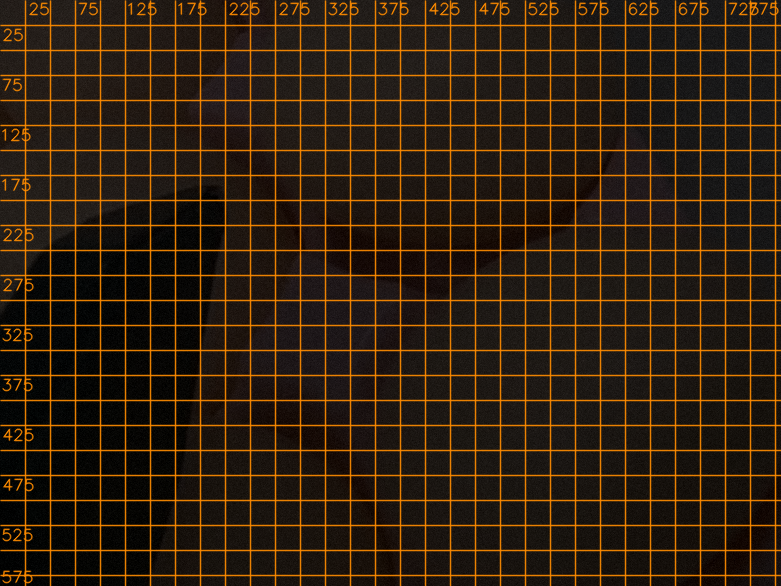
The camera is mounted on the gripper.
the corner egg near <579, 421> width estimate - 4cm.
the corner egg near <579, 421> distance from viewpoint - 9cm.
